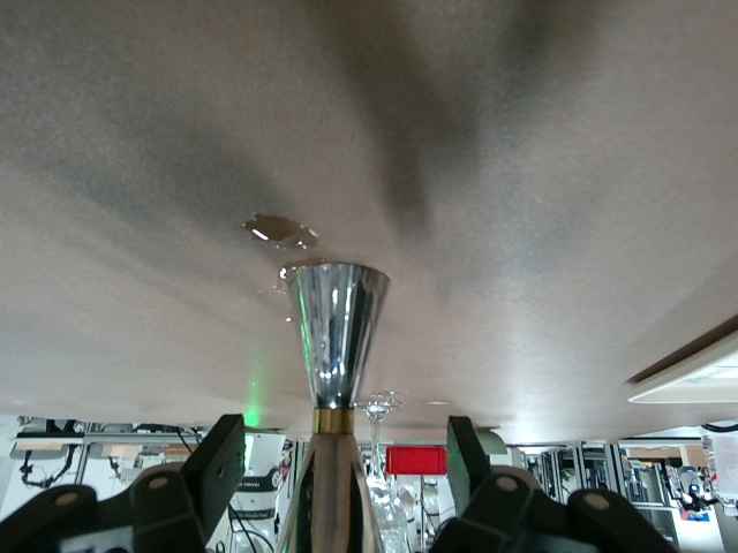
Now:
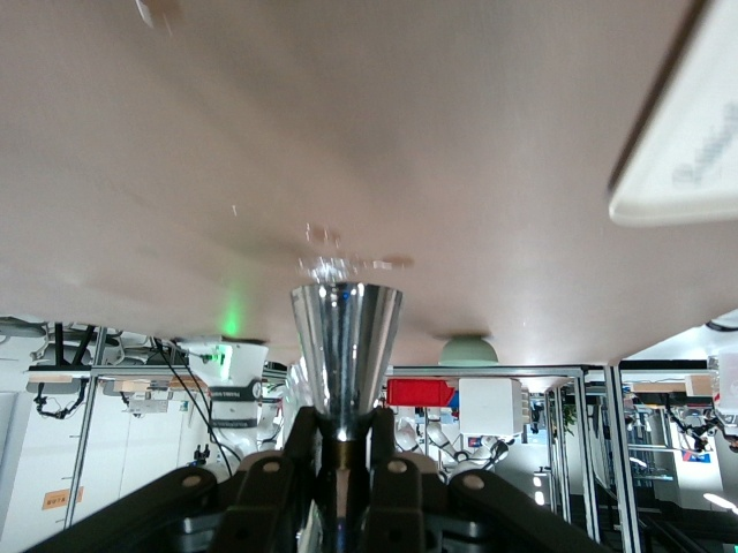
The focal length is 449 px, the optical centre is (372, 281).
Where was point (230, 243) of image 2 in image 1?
[301, 397]
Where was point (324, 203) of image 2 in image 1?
[398, 386]
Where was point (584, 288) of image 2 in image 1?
[595, 412]
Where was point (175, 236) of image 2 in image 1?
[257, 395]
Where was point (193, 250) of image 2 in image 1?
[266, 399]
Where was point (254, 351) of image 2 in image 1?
[273, 440]
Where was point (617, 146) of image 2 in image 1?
[637, 373]
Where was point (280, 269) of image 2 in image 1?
hidden
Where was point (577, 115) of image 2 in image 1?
[610, 365]
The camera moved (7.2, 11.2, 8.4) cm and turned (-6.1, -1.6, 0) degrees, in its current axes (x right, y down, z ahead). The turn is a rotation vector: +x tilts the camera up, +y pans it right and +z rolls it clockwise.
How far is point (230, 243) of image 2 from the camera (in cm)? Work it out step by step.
Same point in image 1: (301, 397)
Lens distortion: small
Without the rotation = (301, 397) rotated by (6.1, 1.6, 0) degrees = (315, 347)
Parallax in y = 347 - 243 = 104 px
Pixels from centre = 347 - 281 = 66 px
Depth = (focal length * move down - pixels from centre * move ahead) / parallax = (449 * 11.2 - 66 * 8.4) / 104 = (5028.8 - 554.4) / 104 = 4474.4 / 104 = 43.0 cm
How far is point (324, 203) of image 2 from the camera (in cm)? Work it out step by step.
Same point in image 1: (398, 386)
Lens distortion: small
Without the rotation = (398, 386) rotated by (6.1, 1.6, 0) degrees = (410, 337)
Parallax in y = 337 - 203 = 134 px
Pixels from centre = 337 - 281 = 56 px
Depth = (focal length * move down - pixels from centre * move ahead) / parallax = (449 * 11.2 - 56 * 8.4) / 134 = (5028.8 - 470.4) / 134 = 4558.4 / 134 = 34.0 cm
